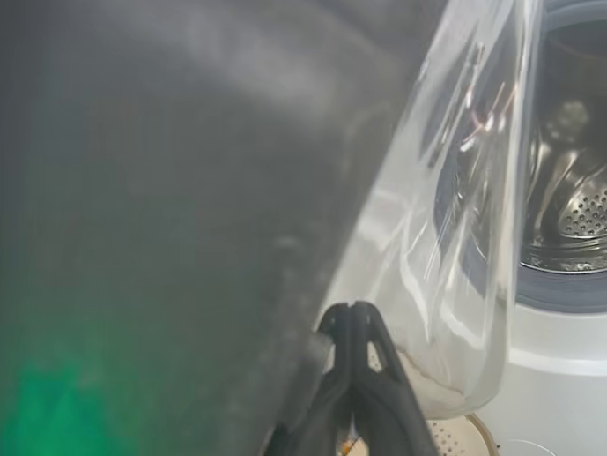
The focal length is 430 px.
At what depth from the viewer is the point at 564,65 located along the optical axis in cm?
38.3

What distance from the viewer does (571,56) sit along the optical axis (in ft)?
1.228

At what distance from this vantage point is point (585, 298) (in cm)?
44.2

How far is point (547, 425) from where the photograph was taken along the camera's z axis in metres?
0.510

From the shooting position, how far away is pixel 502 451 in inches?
22.06

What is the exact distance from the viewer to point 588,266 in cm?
44.7

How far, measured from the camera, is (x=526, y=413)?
20.37 inches

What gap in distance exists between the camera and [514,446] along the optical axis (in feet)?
1.795
